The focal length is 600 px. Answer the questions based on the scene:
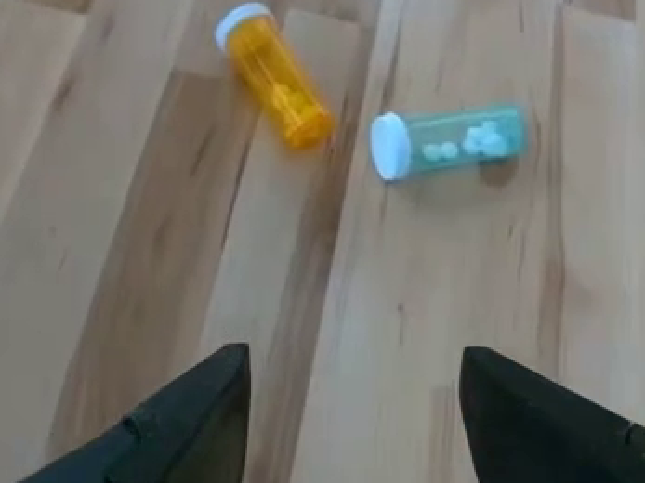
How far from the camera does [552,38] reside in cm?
31.2

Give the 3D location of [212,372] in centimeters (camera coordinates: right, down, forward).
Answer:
(-1.7, 2.0, 9.1)

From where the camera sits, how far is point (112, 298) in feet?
0.779

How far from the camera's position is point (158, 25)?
287 millimetres

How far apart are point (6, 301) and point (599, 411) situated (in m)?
0.222

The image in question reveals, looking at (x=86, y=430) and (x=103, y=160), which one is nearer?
(x=86, y=430)

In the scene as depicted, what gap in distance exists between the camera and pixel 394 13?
0.305 meters

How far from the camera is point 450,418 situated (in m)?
0.235

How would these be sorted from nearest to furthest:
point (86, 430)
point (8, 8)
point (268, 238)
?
point (86, 430) < point (268, 238) < point (8, 8)

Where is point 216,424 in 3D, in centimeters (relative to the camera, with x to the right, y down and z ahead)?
(-1.4, 2.3, 7.5)

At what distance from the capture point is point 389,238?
0.853 ft

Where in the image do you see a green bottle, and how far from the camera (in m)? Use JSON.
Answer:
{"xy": [450, 142], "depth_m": 0.262}

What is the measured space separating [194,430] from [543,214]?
235 mm

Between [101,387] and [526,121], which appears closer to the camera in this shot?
[101,387]

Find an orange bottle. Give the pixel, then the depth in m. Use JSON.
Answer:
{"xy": [277, 75], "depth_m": 0.263}

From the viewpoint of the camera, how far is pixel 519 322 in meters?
0.253

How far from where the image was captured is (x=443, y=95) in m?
0.290

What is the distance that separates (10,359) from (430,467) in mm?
166

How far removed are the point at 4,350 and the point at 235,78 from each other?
152 mm
